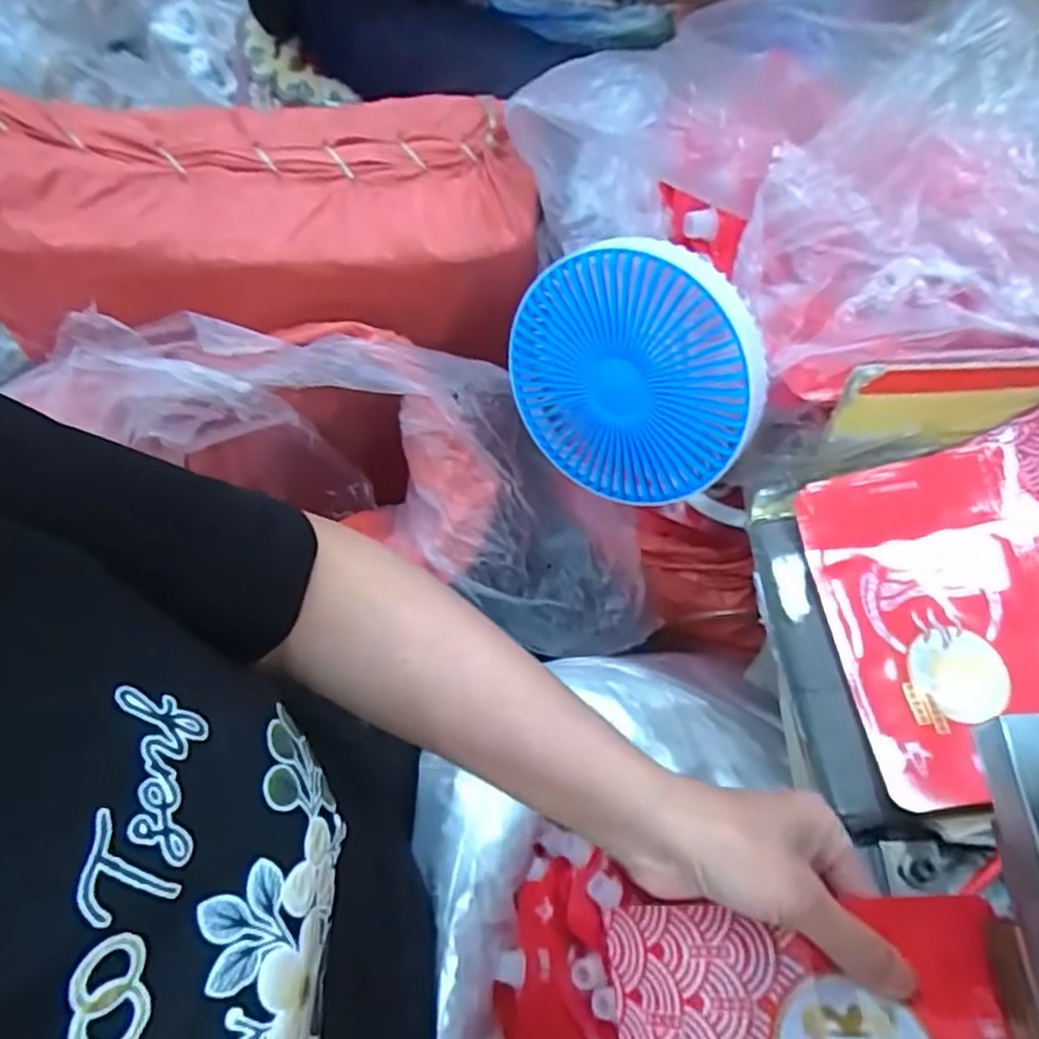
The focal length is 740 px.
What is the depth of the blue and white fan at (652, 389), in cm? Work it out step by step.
Endpoints: (637, 238), (637, 507)
Actual size ≈ 17.3 cm
Apparent size = 507 − 238 = 269 px
Distance = focal length × actual size ÷ apparent size = 740 × 17.3 ÷ 269 = 47.6 cm
